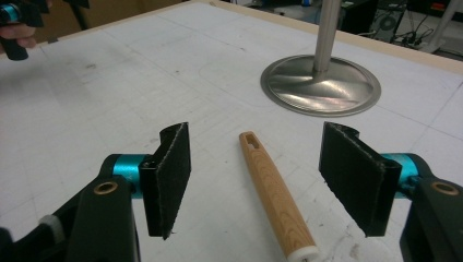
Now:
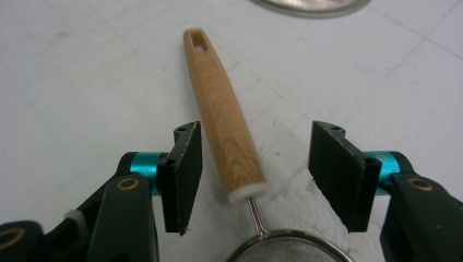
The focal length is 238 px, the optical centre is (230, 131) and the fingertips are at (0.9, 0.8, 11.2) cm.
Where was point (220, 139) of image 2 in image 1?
[277, 212]
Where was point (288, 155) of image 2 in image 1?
[330, 226]
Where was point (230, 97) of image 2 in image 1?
[280, 181]
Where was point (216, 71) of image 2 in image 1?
[267, 162]
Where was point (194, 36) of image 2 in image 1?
[247, 137]
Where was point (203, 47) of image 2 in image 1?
[254, 144]
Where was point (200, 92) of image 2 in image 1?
[257, 178]
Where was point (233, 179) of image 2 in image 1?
[291, 243]
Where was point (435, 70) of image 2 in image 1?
[443, 151]
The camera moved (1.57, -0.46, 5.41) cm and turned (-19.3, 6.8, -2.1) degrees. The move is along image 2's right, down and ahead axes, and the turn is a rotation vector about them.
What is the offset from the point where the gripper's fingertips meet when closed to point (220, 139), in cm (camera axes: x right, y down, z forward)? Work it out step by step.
In image 1: (277, 212)
Lens distortion: small
Without the rotation = (277, 212) rotated by (19.3, -6.8, 2.1) degrees = (245, 129)
Shift in x = 245 - 220 = 25 px
Pixels from centre = 245 - 230 = 15 px
Depth = (focal length * move right - pixels from centre * move ahead) / shift = (238 * 1.57 - 15 * 5.41) / 25 = (373.66 - 81.15) / 25 = 292.51 / 25 = 11.7 cm
Right of the camera = (x - centre x) * depth / focal length = (220 - 230) * 11.7 / 238 = -0.5 cm
Down from the camera = (y - centre y) * depth / focal length = (139 - 131) * 11.7 / 238 = 0.4 cm
Offset = (right, down, depth) - fingertips = (-0.5, 0.4, 11.7) - (0.9, 0.8, 11.2) = (-1.4, -0.4, 0.5) cm
Between the fingers? maybe
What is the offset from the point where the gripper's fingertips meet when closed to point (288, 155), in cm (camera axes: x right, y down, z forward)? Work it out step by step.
In image 1: (330, 226)
Lens distortion: small
Without the rotation = (330, 226) rotated by (19.3, -6.8, 2.1) degrees = (291, 142)
Shift in y = 142 - 155 = -13 px
Pixels from centre = 142 - 131 = 11 px
Depth = (focal length * move down - pixels from centre * move ahead) / shift = (238 * (-0.46) - 11 * 5.41) / (-13) = (-109.48 - 59.51) / (-13) = -168.99 / (-13) = 13.0 cm
Right of the camera = (x - centre x) * depth / focal length = (288 - 230) * 13.0 / 238 = 3.2 cm
Down from the camera = (y - centre y) * depth / focal length = (155 - 131) * 13.0 / 238 = 1.3 cm
Offset = (right, down, depth) - fingertips = (3.2, 1.3, 13.0) - (0.9, 0.8, 11.2) = (2.3, 0.5, 1.8) cm
Between the fingers? maybe
